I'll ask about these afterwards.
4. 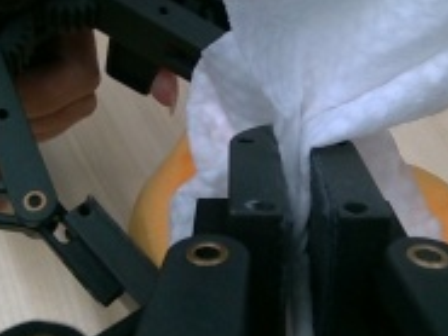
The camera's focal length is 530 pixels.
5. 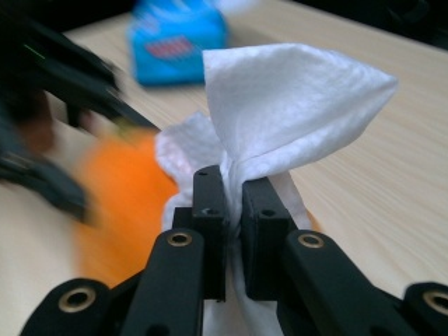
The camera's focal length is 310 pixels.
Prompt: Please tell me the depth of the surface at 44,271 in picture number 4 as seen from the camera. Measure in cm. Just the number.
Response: 24.0

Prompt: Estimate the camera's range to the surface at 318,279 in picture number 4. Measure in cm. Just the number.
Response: 8.3

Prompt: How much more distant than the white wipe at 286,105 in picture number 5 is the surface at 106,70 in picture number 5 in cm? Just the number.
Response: 9.1

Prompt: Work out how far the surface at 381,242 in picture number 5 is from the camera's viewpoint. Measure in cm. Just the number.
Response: 24.0

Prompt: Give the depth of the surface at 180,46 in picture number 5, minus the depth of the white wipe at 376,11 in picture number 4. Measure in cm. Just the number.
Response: 25.4

